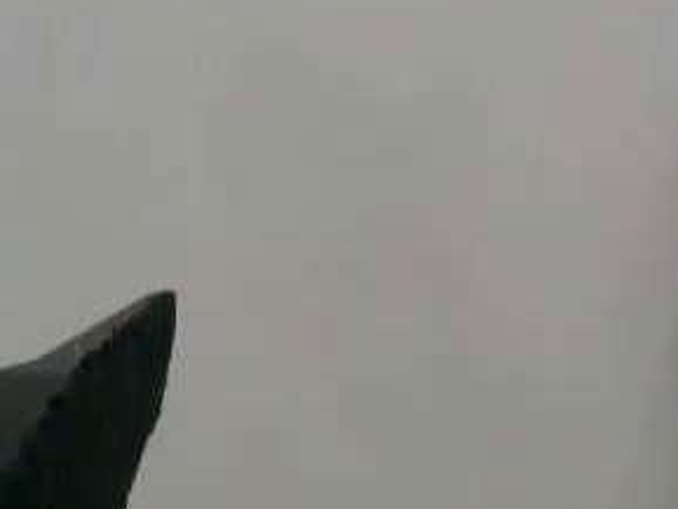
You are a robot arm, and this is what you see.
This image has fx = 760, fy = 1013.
Estimate how far from the lens pixel (392, 472) is. Use centimetres. Answer: 49.7
Is pixel (26, 48) less than 20cm from the camera? Answer: No
Any idea how far pixel (392, 472) is from pixel (73, 59)? Use centimetres. Answer: 27.9
